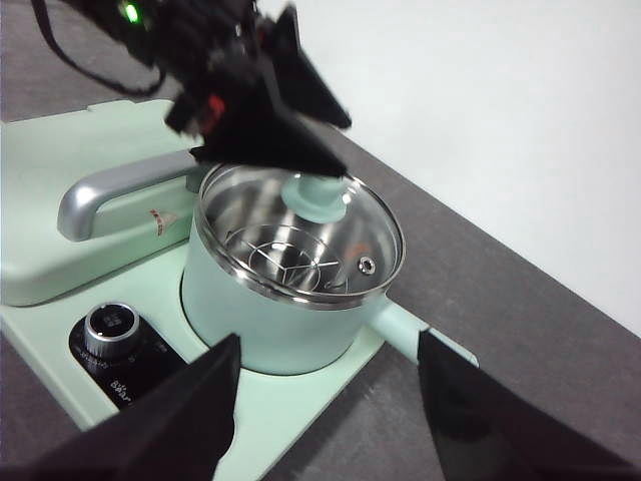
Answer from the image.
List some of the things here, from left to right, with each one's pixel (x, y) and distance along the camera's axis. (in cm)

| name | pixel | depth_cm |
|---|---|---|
| mint green cooking appliance | [99, 202] | 31.2 |
| mint green pot | [271, 264] | 38.0 |
| glass pot lid | [312, 242] | 38.9 |

